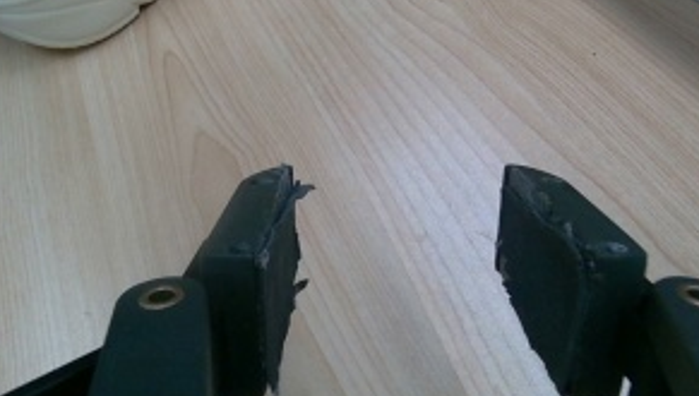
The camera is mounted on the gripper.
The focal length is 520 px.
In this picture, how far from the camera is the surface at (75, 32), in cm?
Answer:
26.4
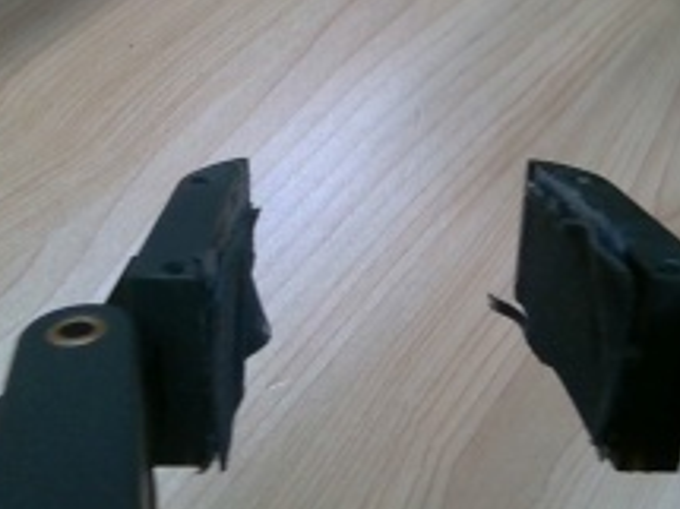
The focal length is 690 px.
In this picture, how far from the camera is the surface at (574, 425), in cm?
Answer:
19.2
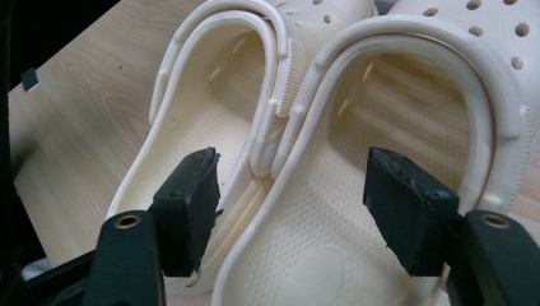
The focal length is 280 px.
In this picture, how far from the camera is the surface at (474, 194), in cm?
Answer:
9.1
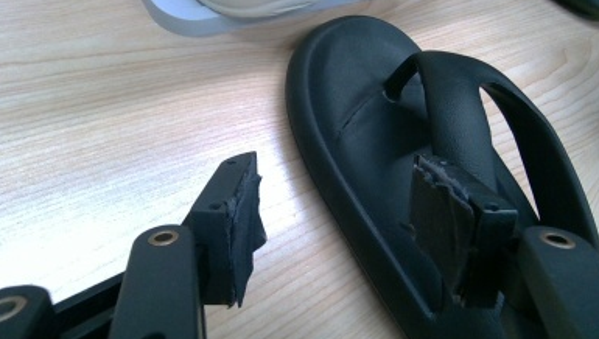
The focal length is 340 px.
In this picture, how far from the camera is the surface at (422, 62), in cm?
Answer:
16.7
